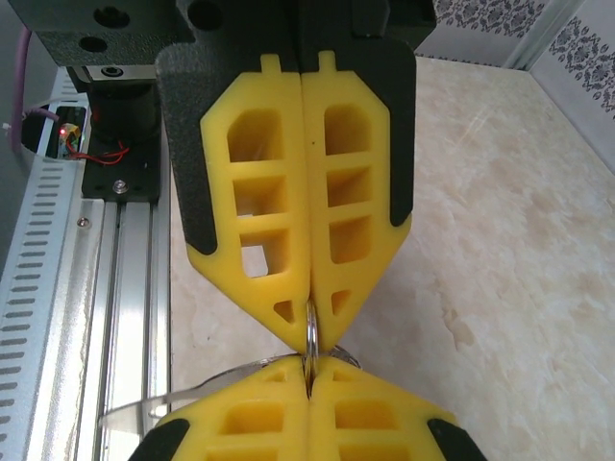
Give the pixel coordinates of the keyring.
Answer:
(309,342)

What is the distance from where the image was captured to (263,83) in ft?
0.235

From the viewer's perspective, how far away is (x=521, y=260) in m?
0.461

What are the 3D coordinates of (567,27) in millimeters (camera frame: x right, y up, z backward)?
(518, 413, -745)

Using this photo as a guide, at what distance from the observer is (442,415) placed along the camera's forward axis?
0.065 metres

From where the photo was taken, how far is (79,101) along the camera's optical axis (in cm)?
43.5

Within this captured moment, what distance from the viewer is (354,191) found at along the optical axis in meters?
0.088

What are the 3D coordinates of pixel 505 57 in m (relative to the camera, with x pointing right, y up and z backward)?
(0.438, 0.392, -0.826)

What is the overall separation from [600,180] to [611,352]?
0.327 meters

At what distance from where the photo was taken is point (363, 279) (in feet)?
0.290

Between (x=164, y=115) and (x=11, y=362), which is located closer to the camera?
(x=164, y=115)

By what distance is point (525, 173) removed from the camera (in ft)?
1.867

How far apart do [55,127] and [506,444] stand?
1.791ft

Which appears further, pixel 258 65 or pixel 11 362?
pixel 11 362

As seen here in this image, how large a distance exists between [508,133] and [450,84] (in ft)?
0.452

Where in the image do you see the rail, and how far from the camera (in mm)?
(126, 289), 325 mm

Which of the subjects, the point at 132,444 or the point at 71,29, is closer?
the point at 71,29

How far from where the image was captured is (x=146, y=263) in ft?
1.127

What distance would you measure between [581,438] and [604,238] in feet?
0.996
